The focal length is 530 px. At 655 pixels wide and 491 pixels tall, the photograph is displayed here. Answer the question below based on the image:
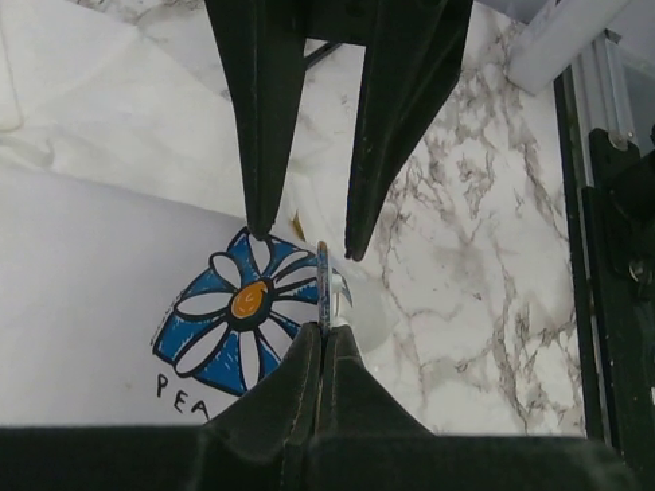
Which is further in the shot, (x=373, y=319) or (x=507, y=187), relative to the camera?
(x=507, y=187)

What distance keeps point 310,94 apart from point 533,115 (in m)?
0.27

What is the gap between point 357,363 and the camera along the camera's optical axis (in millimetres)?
111

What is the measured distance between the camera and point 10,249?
13.38 inches

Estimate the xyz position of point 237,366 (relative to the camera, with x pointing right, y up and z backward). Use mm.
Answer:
(-34, -46, -200)

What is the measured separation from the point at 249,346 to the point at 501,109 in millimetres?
482

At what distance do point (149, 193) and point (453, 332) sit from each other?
0.26 meters

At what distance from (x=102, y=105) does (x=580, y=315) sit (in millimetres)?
452

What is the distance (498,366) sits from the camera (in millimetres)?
427

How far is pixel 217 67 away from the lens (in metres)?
0.47

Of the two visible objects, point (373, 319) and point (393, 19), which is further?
point (373, 319)

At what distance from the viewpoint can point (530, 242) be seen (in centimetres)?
50.6

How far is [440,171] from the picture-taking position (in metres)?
0.51

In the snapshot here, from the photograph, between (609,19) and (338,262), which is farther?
(609,19)

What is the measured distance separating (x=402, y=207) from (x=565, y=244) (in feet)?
0.60

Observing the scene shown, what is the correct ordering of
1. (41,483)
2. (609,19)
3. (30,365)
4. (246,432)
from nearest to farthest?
(41,483) < (246,432) < (30,365) < (609,19)

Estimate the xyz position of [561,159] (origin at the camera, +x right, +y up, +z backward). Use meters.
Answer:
(0.263, 0.097, -0.583)

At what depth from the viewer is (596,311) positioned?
0.50 m

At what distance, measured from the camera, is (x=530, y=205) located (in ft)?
1.74

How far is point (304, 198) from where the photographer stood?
43.3 centimetres

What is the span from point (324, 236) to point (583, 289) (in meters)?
0.27

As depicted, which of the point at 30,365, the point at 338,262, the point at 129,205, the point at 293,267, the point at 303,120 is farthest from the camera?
the point at 303,120

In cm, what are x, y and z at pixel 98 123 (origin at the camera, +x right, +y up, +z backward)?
(-16.8, 9.0, -39.9)
